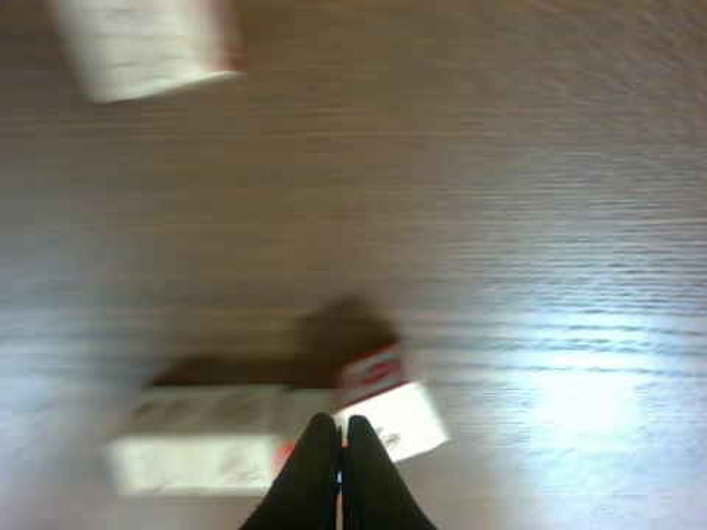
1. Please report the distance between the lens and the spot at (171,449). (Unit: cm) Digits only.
17.3
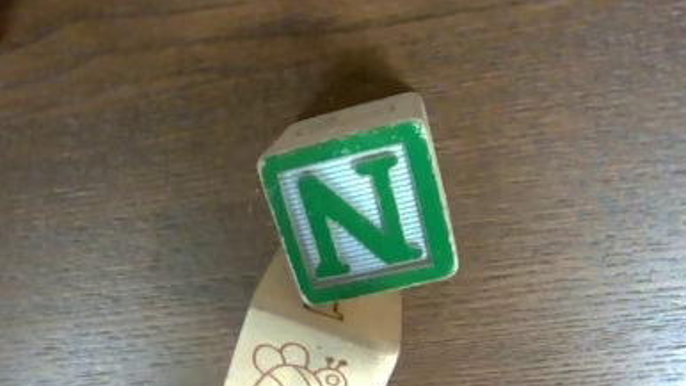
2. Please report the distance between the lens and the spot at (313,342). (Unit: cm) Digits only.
10.4
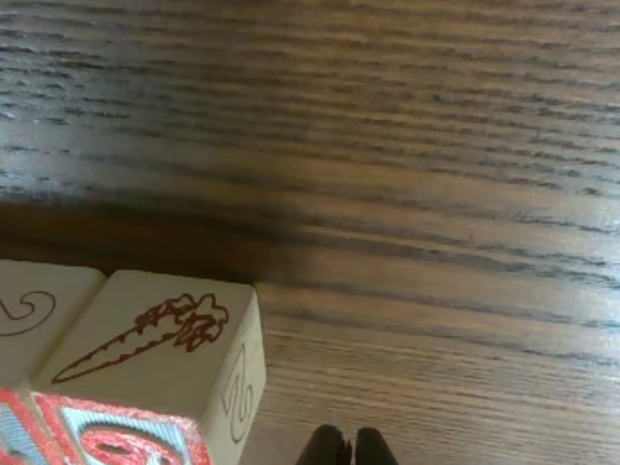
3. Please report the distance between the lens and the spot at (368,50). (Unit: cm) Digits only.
8.0
